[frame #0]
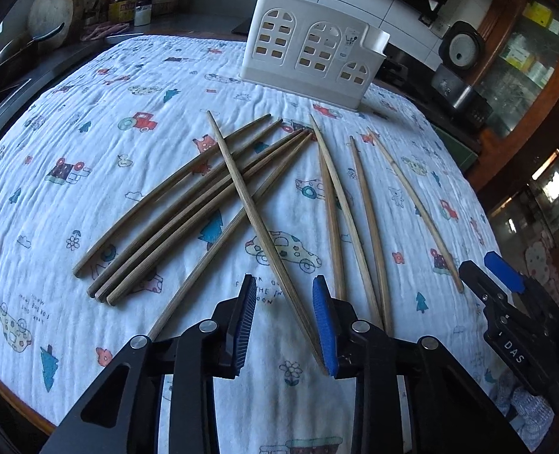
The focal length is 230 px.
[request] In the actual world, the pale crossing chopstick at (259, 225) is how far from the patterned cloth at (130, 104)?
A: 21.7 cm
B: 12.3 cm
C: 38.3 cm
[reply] A
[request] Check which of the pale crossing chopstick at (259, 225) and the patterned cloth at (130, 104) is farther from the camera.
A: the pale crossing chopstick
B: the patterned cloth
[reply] B
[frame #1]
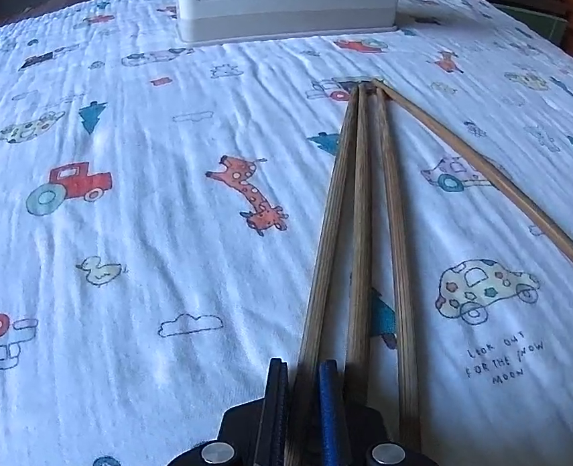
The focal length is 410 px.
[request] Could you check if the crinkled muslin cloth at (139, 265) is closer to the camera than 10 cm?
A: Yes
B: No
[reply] B
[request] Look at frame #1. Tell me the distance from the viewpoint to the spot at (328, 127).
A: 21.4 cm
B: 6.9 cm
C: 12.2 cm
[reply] A
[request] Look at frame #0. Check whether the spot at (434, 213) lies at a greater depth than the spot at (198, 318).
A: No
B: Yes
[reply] B
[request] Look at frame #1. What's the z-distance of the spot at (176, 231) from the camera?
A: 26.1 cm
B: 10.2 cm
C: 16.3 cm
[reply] C
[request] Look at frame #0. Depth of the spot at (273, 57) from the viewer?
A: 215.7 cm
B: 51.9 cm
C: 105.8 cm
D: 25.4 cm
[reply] D
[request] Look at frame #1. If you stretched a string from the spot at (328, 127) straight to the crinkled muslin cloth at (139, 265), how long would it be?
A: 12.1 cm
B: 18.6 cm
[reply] A
